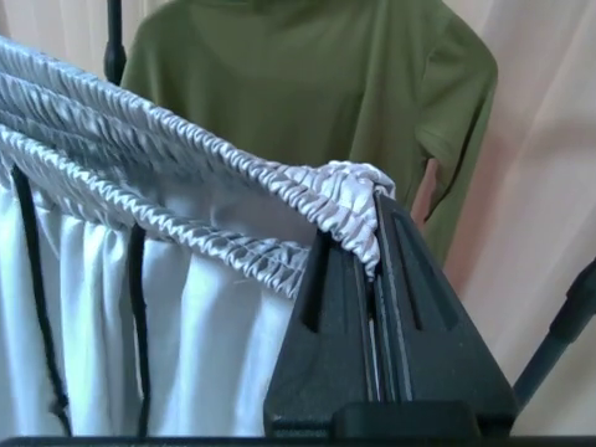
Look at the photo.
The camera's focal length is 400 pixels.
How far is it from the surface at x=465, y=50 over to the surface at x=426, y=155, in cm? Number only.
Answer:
12.8
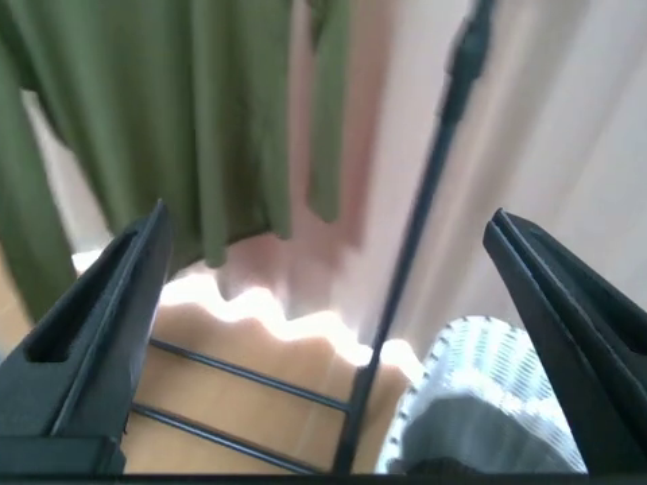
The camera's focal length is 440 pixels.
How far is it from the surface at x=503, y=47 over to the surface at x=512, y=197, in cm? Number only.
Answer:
23.8
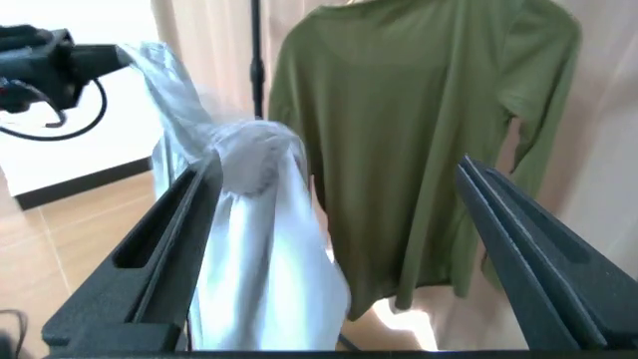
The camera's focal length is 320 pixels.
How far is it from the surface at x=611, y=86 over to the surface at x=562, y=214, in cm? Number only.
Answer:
23.0
